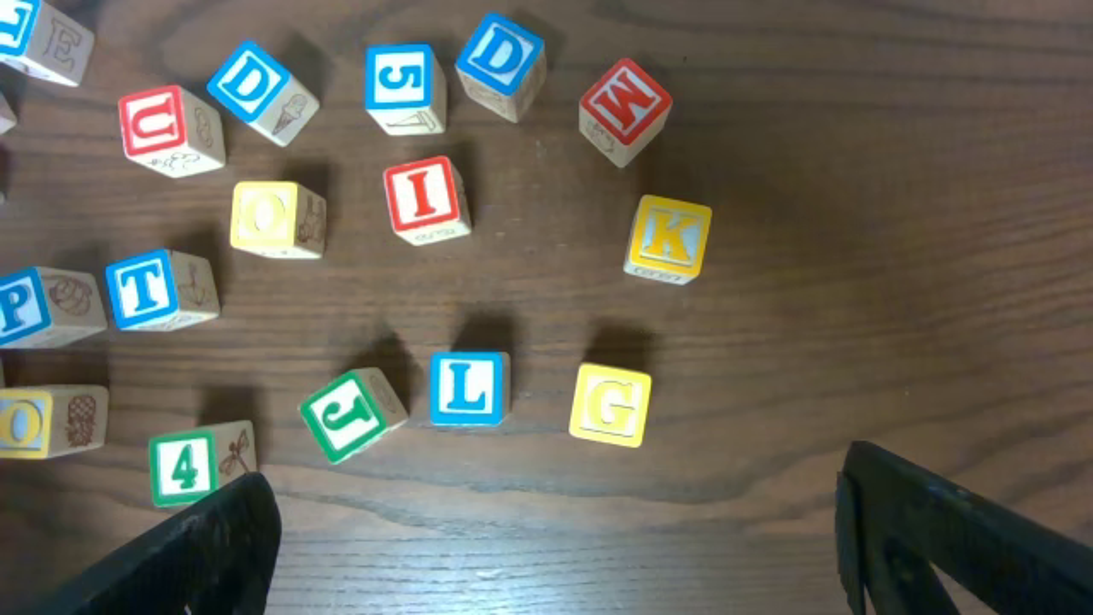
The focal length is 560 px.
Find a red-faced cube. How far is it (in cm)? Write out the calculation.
Location: (173, 134)
Opposite edges: (163, 87), (180, 176)
Size in the image = sqrt((180 - 163)^2 + (176 - 87)^2) = 91 px
Real size: about 4.1 cm
Distance from the camera = focal length * real size / size in the image = 560 * 4.1 / 91 = 25.2 cm
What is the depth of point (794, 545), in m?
0.25
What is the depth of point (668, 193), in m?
0.27
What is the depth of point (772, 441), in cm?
25.2
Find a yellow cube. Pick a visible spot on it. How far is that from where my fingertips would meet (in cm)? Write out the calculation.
Where the fingertips would meet: at (539, 508), depth: about 9.5 cm
Yellow cube: at (608, 415), depth: about 22.8 cm
Forward = object depth - fingertip depth = 22.8 - 9.5 = 13.3 cm
Right of the fingertips: about 2.8 cm
Down from the fingertips: about 1.1 cm
Distance = sqrt(forward^2 + right^2 + down^2) = sqrt(13.3^2 + 2.8^2 + 1.1^2) = 13.6 cm
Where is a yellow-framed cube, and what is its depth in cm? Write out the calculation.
Location: (279, 212)
Opposite edges: (278, 181), (278, 257)
Size in the image = 257 - 181 = 76 px
Real size: about 3.3 cm
Distance from the camera = focal length * real size / size in the image = 560 * 3.3 / 76 = 24.3 cm
